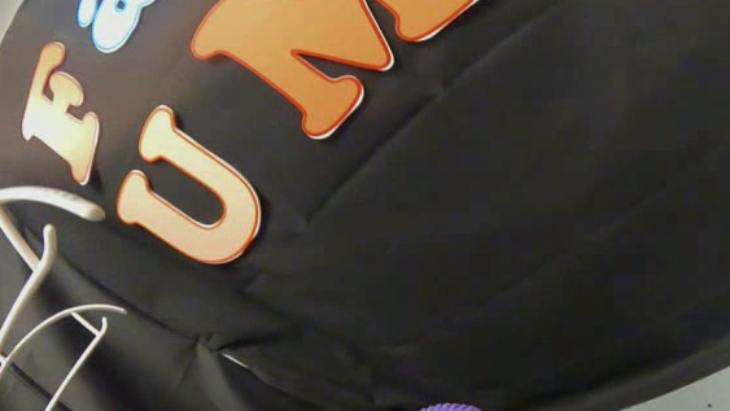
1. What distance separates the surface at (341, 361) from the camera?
98.0 centimetres
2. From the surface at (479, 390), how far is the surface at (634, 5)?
104.5 centimetres
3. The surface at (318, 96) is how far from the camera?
64.5 centimetres
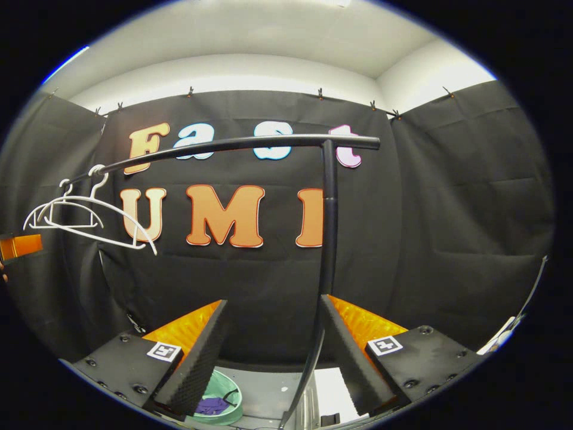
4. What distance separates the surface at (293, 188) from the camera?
89.4 centimetres
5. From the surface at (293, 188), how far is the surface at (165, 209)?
65.9 centimetres
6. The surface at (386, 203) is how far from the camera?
93.9 centimetres
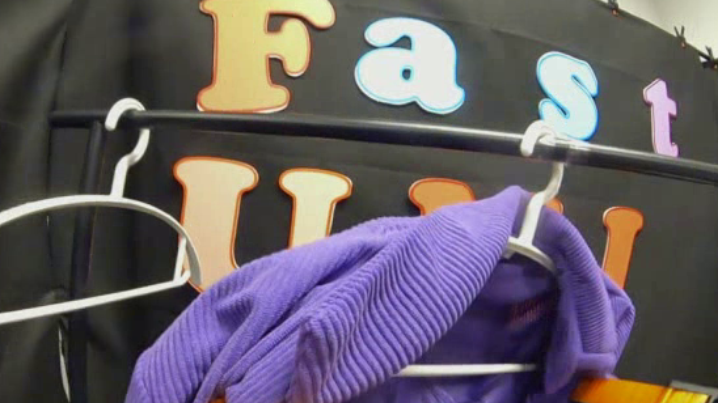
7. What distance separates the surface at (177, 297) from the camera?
73.8 centimetres
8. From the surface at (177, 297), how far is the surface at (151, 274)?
7.5 centimetres
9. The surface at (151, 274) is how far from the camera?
73.3 centimetres
